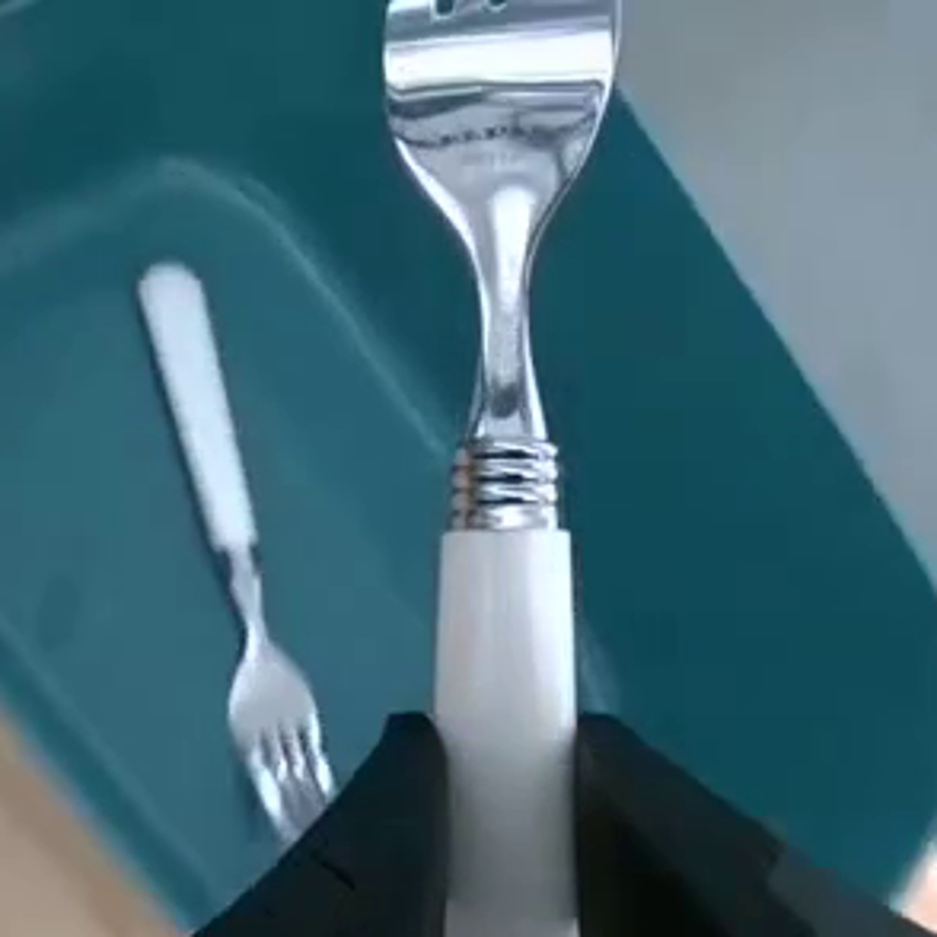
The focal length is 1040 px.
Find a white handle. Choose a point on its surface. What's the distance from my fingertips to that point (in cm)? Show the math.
Where the fingertips would meet: pixel (522, 756), depth ~ 10.9 cm
White handle: pixel (170, 291), depth ~ 29.2 cm
Ahead = object depth - fingertip depth = 29.2 - 10.9 = 18.3 cm
Right of the fingertips ~ -8.1 cm
Down from the fingertips ~ -10.0 cm
Straight-line distance = sqrt(ahead**2 + right**2 + down**2) = sqrt(18.3**2 + (-8.1)**2 + (-10.0)**2) = 22.4 cm
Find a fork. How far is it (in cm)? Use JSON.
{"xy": [272, 705], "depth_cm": 28.5}
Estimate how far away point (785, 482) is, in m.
0.26
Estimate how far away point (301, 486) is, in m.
0.30
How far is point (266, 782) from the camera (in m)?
0.28
